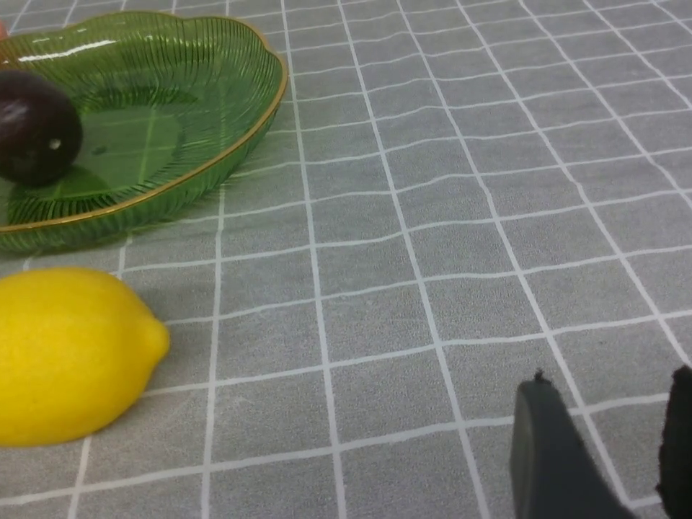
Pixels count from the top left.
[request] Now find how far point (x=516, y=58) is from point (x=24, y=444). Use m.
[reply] I get 0.400 m.
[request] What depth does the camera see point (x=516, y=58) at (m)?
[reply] That's 0.478 m.
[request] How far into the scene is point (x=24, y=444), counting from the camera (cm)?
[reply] Around 24.3 cm.
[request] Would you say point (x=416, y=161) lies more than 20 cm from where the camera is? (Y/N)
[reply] Y
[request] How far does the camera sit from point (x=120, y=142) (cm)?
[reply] 42.5 cm or so.
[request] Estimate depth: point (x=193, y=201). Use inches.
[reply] About 14.3 in from the camera.
